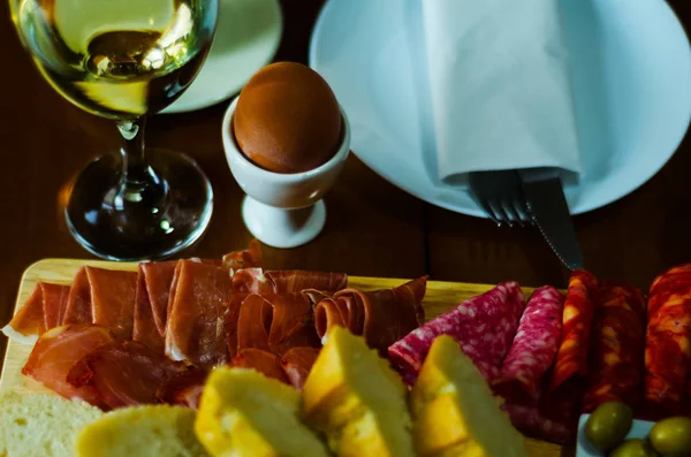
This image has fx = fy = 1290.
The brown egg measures 0.046 m across.
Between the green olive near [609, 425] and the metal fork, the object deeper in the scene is the metal fork.
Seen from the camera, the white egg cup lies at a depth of 0.558 m.
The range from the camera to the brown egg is 0.536 m.
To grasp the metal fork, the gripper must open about 0.023 m.
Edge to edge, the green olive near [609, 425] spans 0.016 m.
